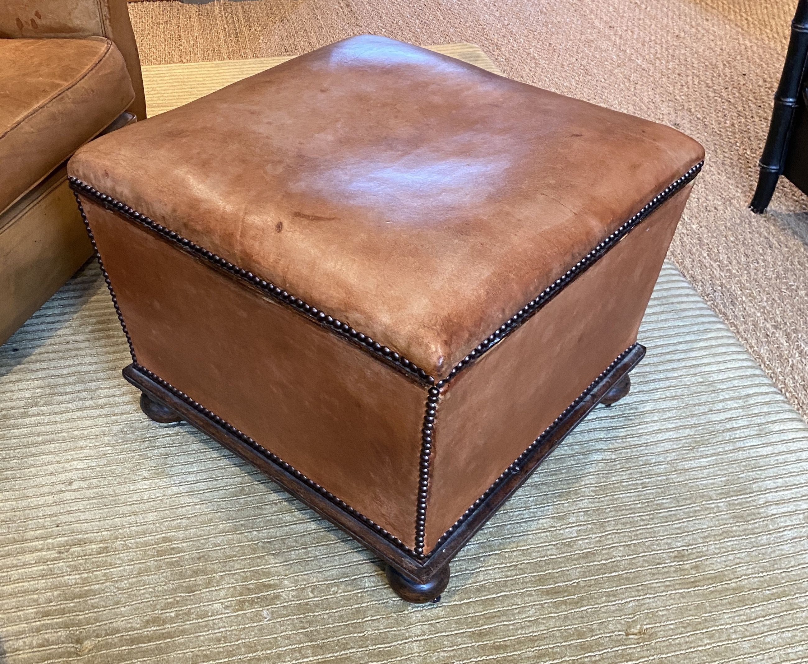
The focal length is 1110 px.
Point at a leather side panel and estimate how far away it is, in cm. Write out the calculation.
Pixel: (542, 369)
Opposite edges: (426, 547), (691, 184)
Size in the image = √((691 - 426)² + (547 - 184)²) = 449 px
True size ≈ 59.9 cm
Distance = focal length · true size / size in the image = 1110 · 59.9 / 449 = 148.1 cm
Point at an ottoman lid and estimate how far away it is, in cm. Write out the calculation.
Pixel: (394, 186)
Opposite edges: (69, 171), (694, 171)
Size in the image = 694 - 69 = 625 px
True size ≈ 80.9 cm
Distance = focal length · true size / size in the image = 1110 · 80.9 / 625 = 143.7 cm
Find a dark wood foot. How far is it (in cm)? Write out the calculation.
Pixel: (417, 588)
Opposite edges: (390, 585), (445, 587)
Size in the image = √((445 - 390)² + (587 - 585)²) = 55 px
True size ≈ 7.5 cm
Distance = focal length · true size / size in the image = 1110 · 7.5 / 55 = 151.4 cm
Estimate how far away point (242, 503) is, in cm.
166.2
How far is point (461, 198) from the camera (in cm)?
139.4
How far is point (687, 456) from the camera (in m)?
1.758
